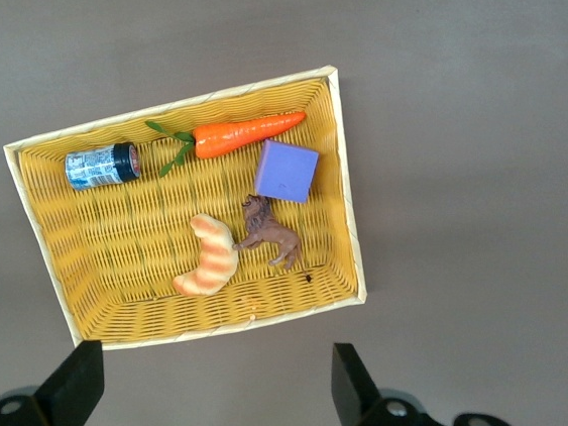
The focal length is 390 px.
**Question:** Would a photo of the yellow basket seen at (116,242) taken from the same distance as one of the purple block seen at (287,165) show it smaller?
**Answer:** no

**Question:** Splitting the image down the middle and listing items per half, on which half's list, right or left, does the yellow basket seen at (116,242) appear?
**Answer:** left

